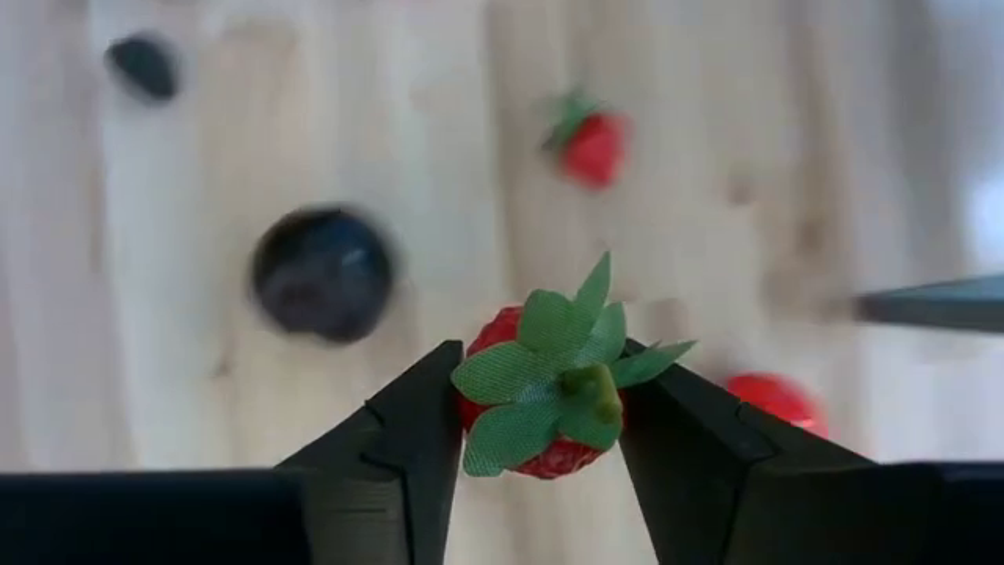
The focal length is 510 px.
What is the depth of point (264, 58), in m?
0.237
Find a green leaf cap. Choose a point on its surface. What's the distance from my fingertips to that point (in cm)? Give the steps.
Where the fingertips would meet: pixel (547, 367), depth ≈ 10.9 cm
Green leaf cap: pixel (549, 377), depth ≈ 8.4 cm
Forward = object depth - fingertip depth = 8.4 - 10.9 = -2.5 cm
Right of the fingertips ≈ -0.2 cm
Down from the fingertips ≈ -0.2 cm
Distance = √(forward² + right² + down²) = √((-2.5)² + (-0.2)² + (-0.2)²) = 2.5 cm
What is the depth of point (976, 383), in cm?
28.1
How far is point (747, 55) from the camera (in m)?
0.266
